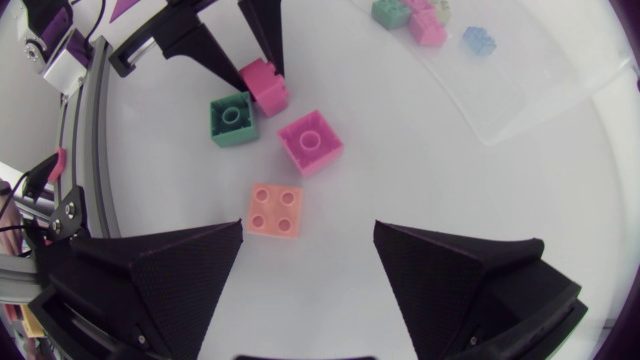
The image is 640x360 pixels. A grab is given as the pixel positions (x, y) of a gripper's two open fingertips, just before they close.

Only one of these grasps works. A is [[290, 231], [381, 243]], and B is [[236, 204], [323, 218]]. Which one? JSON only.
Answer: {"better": "B", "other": "finger_hits_object"}

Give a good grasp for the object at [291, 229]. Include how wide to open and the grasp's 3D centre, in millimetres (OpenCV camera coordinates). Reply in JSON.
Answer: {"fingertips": [[239, 207], [319, 217]], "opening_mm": 54, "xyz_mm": [-22, 29, 146]}

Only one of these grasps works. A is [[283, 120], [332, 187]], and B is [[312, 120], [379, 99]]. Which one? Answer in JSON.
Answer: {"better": "A", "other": "finger_hits_object"}

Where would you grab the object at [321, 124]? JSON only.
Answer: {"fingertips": [[276, 168], [343, 131]]}

